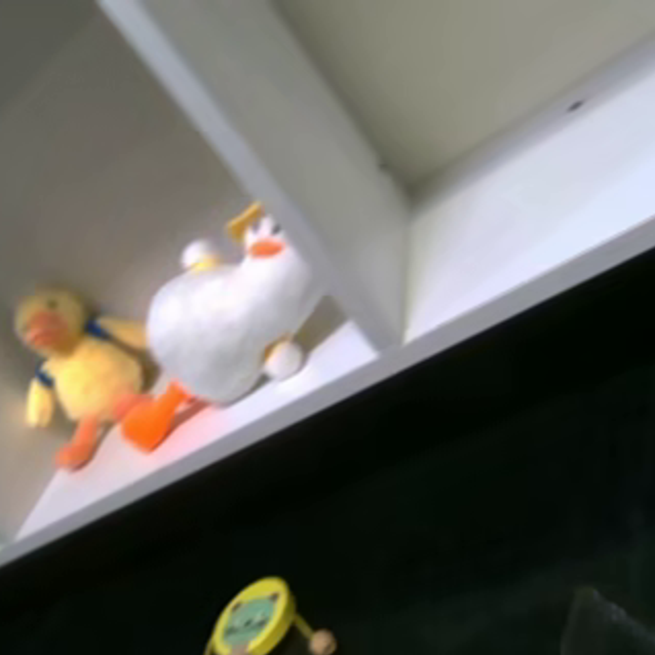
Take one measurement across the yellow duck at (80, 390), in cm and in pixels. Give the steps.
Actual size: about 12.1 cm
Opposite edges: (80, 302), (80, 465)
Size in pixels = 465 - 302 = 163 px
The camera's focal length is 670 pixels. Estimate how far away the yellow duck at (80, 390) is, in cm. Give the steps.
Depth = focal length * actual size / size in pixels = 670 * 12.1 / 163 = 49.7 cm
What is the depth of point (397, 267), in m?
0.360
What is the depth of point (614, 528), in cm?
26.8
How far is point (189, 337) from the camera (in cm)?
36.1
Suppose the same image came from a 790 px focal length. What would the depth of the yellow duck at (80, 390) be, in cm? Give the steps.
Depth = focal length * actual size / size in pixels = 790 * 12.1 / 163 = 58.6 cm
